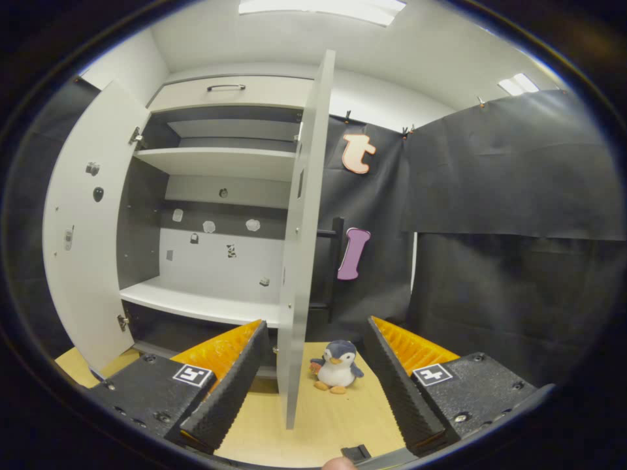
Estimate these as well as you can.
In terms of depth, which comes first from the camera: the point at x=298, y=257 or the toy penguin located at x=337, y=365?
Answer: point at x=298, y=257
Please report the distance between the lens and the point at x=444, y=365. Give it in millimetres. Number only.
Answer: 63
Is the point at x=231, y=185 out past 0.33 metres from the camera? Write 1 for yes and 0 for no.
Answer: 1
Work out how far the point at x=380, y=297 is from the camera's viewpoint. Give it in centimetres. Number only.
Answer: 107.4
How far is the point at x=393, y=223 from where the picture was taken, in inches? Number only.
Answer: 43.1
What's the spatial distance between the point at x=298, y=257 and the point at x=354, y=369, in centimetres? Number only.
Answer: 60.8
